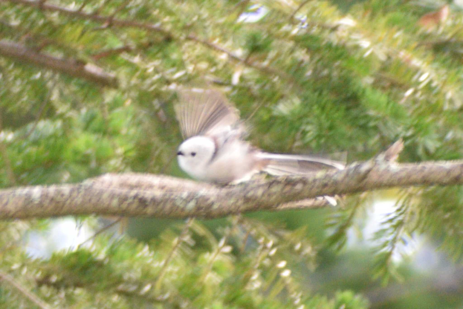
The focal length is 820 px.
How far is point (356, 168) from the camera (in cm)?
57.7
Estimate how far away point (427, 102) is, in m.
0.645
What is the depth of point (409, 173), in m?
0.577
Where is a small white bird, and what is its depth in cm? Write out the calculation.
Position in the image: (228, 144)
Edges: (178, 120), (332, 199)
Size in the image = √((332 - 178)² + (199 - 120)²) = 173 px
Real size ≈ 14.2 cm
Depth = focal length · real size / size in the image = 820 · 14.2 / 173 = 67.3 cm
